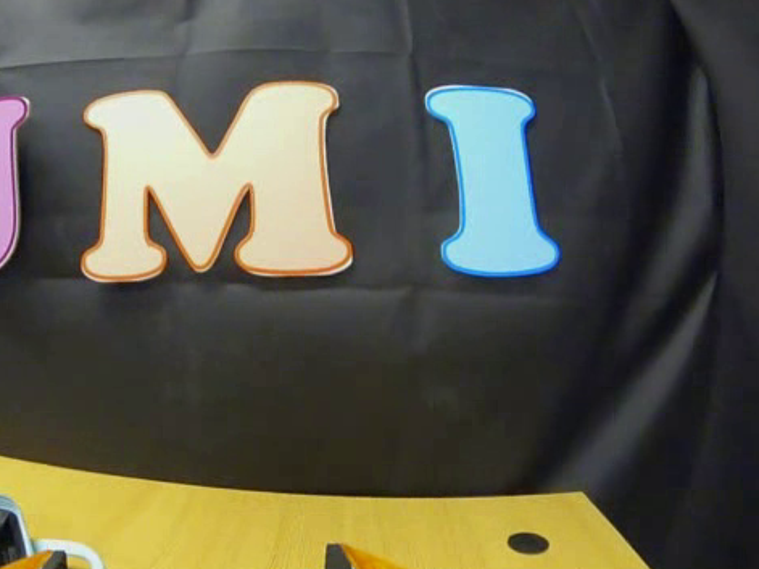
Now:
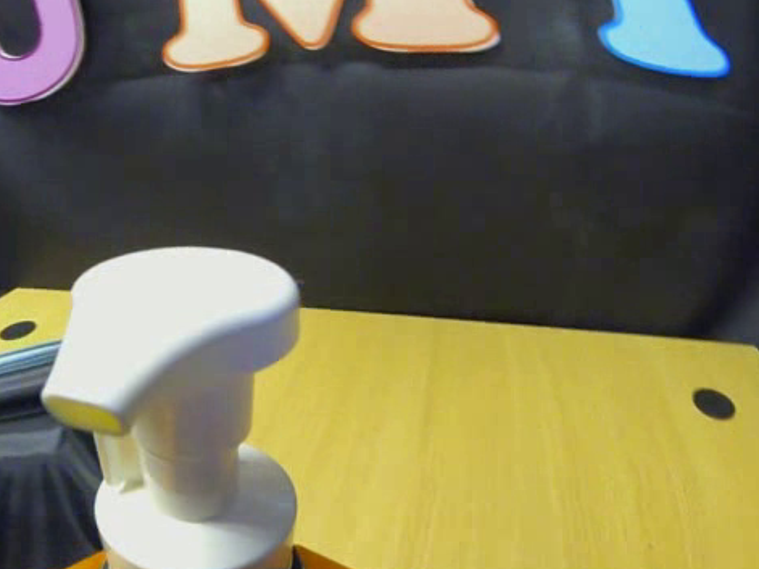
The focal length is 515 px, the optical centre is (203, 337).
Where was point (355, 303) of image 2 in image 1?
[220, 481]
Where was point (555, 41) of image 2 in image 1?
[401, 258]
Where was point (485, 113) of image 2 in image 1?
[334, 327]
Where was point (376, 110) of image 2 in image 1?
[245, 325]
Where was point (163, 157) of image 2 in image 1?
[69, 348]
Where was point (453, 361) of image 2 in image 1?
[298, 528]
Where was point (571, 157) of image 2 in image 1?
[405, 359]
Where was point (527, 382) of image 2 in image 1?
[359, 542]
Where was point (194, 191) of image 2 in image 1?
[91, 379]
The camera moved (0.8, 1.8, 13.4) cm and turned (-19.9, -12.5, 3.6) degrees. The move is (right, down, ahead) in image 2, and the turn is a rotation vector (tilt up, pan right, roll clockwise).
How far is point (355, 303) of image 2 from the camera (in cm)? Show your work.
Same point in image 1: (220, 481)
Lens distortion: too large to triangulate
Estimated depth ≈ 61.4 cm
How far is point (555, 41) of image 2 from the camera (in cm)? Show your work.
Same point in image 1: (401, 258)
Lens distortion: too large to triangulate
Estimated depth ≈ 35.2 cm
